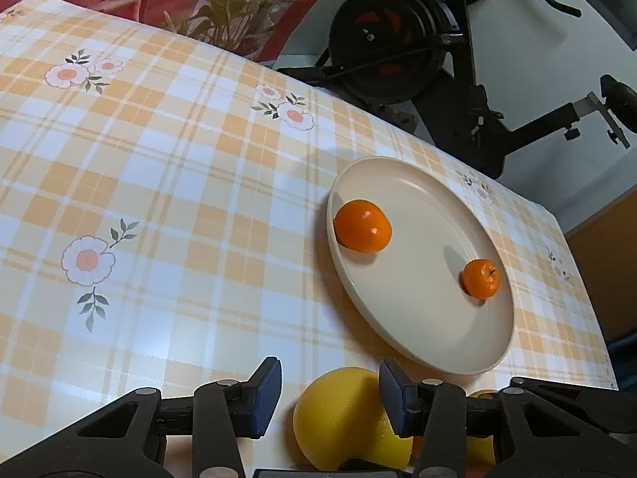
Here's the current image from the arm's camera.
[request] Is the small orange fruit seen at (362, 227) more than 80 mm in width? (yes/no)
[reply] no
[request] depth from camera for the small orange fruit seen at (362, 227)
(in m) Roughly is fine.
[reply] 0.25 m
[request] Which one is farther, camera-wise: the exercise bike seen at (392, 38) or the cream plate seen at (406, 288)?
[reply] the exercise bike
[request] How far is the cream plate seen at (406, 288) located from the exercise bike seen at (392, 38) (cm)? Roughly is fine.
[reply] 117 cm
